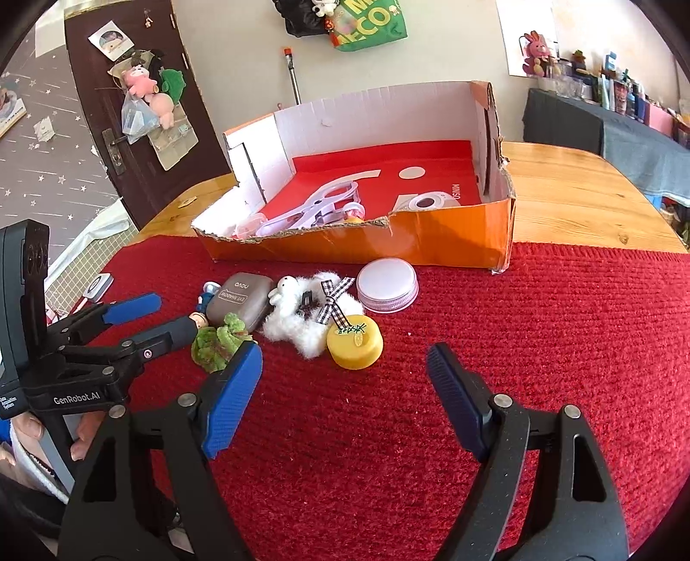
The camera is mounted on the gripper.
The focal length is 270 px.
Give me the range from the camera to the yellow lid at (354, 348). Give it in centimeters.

13.4 cm.

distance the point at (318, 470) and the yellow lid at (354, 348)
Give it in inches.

2.6 in.

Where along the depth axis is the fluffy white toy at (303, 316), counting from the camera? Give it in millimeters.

158 mm.

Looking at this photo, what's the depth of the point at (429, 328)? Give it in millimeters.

145 mm.

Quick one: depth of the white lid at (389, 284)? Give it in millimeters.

162 mm.

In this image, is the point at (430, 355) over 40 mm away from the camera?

Yes.

